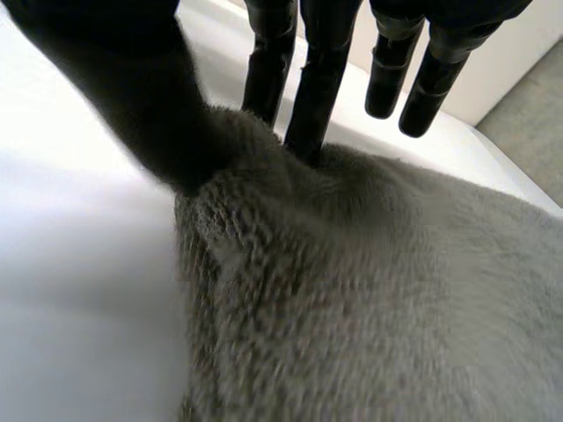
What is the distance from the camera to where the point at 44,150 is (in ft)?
0.701

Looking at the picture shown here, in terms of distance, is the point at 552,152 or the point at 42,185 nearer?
the point at 42,185

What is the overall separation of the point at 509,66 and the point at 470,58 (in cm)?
10.1

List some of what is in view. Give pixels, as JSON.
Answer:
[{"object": "towel", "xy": [369, 299]}]

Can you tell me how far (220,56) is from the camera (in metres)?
0.491

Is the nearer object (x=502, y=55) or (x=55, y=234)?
(x=55, y=234)

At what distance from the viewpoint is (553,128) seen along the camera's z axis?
67.1 cm

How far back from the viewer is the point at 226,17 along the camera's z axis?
0.594m

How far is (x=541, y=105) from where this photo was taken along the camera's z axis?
0.702m

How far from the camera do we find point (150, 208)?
0.686 feet

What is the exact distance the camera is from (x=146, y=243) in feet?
0.626

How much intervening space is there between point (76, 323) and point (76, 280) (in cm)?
2.2

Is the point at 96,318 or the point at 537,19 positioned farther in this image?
the point at 537,19

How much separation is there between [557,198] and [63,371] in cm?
78.8

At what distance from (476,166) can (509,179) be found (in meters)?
0.092

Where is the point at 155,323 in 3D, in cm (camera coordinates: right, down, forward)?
(-5.8, 5.4, 16.2)

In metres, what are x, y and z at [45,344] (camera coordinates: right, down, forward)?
(-0.096, 0.056, 0.141)

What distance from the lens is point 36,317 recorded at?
14.6cm
